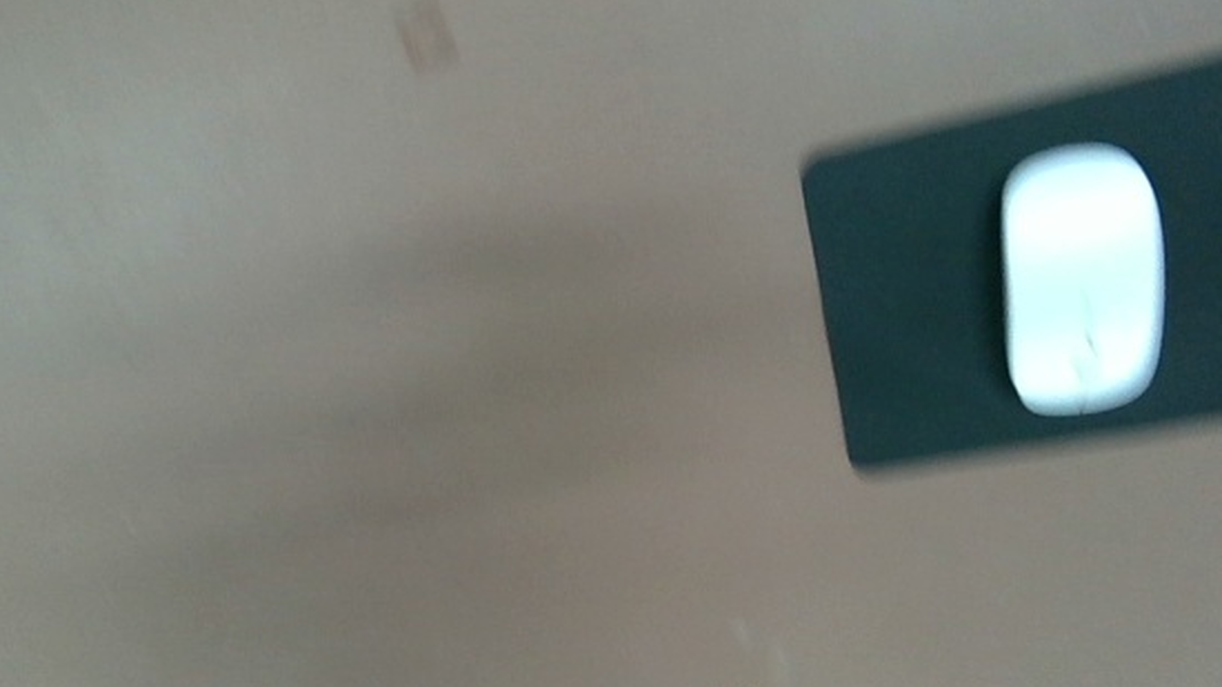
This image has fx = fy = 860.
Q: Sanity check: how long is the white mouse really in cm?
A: 12.2
